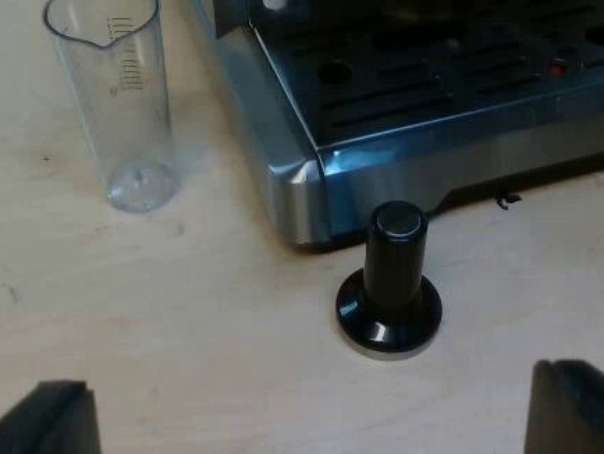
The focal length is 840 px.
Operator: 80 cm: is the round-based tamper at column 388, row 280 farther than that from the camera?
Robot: no
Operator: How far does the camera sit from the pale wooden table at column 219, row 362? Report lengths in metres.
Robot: I'd say 0.386 m.
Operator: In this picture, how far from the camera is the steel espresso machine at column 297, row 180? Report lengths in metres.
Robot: The depth is 0.395 m.
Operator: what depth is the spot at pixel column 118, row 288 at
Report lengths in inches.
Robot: Close to 16.4 in.
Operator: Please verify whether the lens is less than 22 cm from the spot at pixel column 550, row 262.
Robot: no
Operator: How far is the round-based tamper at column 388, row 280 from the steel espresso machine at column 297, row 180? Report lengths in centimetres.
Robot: roughly 6.8 cm
